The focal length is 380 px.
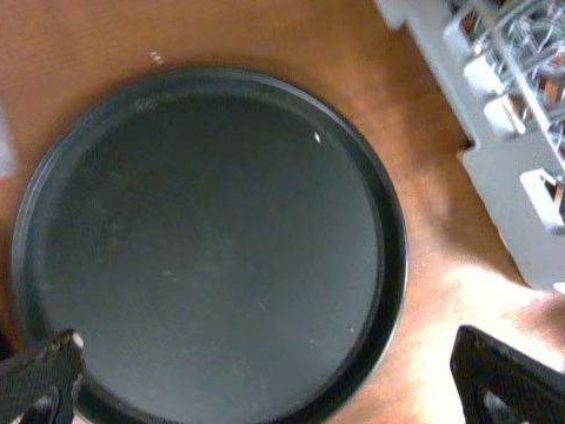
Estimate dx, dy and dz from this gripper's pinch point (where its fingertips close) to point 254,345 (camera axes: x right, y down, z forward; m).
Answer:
(-0.023, 0.094, 0.270)

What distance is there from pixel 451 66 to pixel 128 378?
0.42 metres

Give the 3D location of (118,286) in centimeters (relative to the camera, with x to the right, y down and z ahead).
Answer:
(-15.3, 7.0, 35.1)

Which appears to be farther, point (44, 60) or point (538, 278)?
point (538, 278)

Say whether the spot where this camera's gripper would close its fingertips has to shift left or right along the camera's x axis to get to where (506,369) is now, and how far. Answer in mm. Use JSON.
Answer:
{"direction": "right", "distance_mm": 48}

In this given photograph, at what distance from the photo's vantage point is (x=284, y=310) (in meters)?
0.37

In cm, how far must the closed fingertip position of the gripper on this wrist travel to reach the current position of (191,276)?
28.0

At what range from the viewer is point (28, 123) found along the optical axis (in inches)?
13.92

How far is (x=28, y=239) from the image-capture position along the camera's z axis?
0.33 m

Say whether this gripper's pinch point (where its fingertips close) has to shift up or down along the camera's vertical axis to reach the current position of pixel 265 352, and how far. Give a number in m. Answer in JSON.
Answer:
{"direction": "down", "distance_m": 0.101}

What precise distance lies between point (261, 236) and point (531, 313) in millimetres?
299

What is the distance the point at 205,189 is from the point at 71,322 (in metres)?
0.17

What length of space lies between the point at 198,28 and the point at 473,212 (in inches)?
13.50

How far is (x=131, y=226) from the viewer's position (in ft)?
1.17

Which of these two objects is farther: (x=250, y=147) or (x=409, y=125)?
(x=409, y=125)

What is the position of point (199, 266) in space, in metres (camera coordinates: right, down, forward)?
(-0.079, 0.052, 0.363)

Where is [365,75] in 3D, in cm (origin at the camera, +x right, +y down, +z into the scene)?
(8.7, -14.2, 40.3)

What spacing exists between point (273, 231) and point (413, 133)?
0.18 m

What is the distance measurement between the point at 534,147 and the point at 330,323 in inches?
9.35

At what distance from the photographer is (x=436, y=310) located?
0.40 m

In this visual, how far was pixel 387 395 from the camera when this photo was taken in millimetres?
384

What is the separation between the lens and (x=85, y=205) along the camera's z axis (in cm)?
35.1

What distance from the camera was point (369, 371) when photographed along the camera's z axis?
0.36 meters

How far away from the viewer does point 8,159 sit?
0.33 meters
